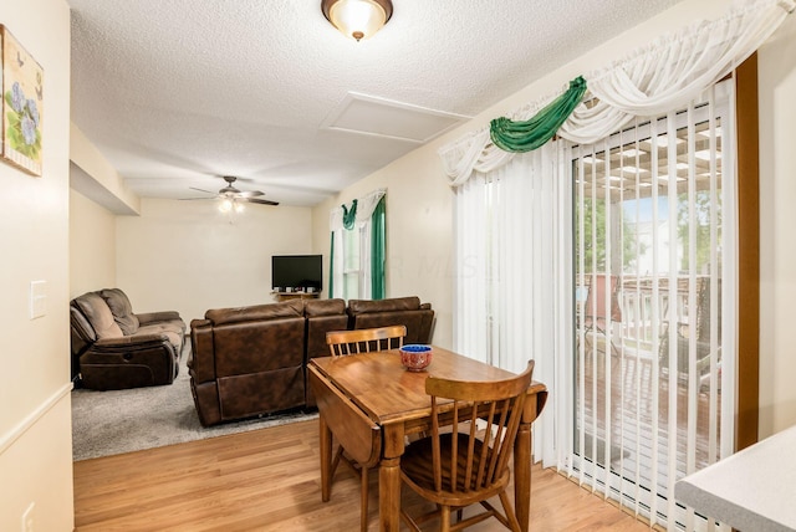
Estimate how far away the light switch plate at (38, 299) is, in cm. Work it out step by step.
Opposite edges: (38, 280), (38, 318)
Real size ≈ 14.2 cm
Size in the image = 318 − 280 = 38 px
Focal length ≈ 370 px
Depth = focal length × real size / size in the image = 370 × 14.2 / 38 = 138.3 cm
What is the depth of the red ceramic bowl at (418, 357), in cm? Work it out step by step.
Opposite edges: (400, 355), (432, 355)
Real size ≈ 16.4 cm
Size in the image = 432 − 400 = 32 px
Depth = focal length × real size / size in the image = 370 × 16.4 / 32 = 189.6 cm
